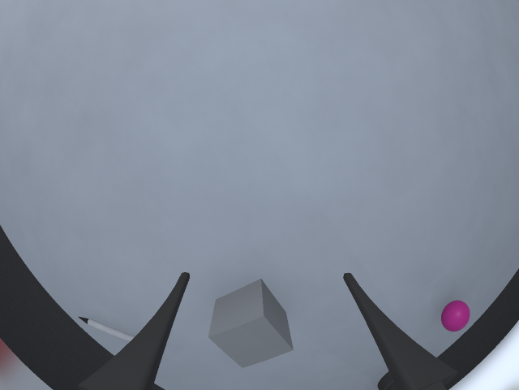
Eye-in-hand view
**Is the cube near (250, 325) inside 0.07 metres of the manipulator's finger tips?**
yes

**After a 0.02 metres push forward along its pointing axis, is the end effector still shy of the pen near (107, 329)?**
yes

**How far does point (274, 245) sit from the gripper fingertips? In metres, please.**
~0.050 metres

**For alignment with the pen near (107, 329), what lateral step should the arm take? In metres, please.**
0.168 metres left

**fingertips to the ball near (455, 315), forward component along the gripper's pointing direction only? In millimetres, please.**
~17 millimetres

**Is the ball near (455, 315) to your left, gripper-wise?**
no

